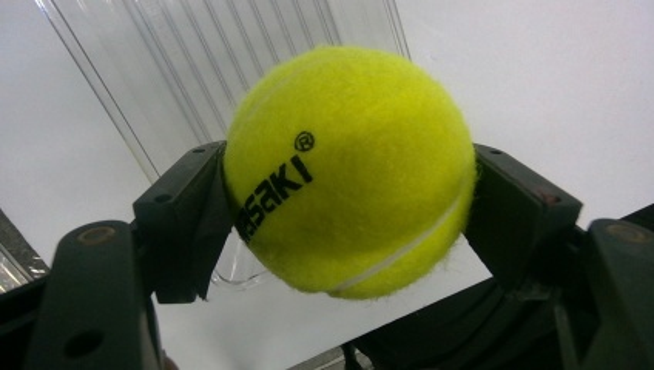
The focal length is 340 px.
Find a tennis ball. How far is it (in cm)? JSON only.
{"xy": [347, 161], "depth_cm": 7.6}
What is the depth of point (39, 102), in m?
0.161
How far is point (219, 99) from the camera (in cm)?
17.5
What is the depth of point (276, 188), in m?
0.083
